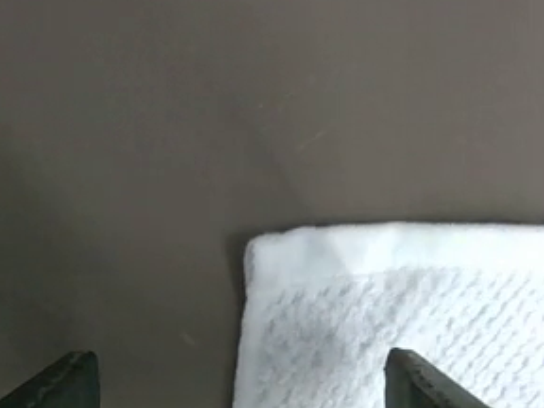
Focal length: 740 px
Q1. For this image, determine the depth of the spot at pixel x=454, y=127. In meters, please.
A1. The camera is 0.165m from the spot at pixel x=454, y=127.

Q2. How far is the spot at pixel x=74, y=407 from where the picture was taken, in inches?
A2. 4.9in from the camera.

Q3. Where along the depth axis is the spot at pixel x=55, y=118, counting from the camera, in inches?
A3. Depth: 5.4in.

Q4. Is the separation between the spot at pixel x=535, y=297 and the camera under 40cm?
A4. Yes

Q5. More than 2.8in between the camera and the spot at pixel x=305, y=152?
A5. Yes

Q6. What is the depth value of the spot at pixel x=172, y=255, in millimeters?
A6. Roughly 149mm from the viewpoint.

